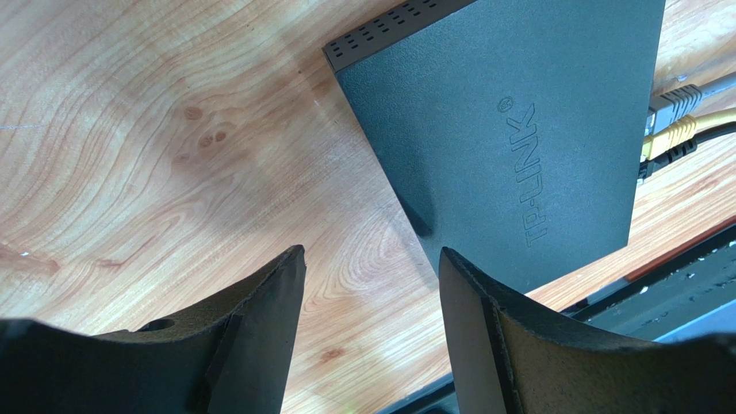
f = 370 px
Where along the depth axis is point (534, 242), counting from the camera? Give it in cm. 17.5 cm
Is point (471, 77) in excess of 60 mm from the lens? yes
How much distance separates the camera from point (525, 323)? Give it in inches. 3.0 in
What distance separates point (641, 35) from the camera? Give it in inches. 4.6 in
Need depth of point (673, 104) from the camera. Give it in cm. 15.2 cm
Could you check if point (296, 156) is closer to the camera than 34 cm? yes
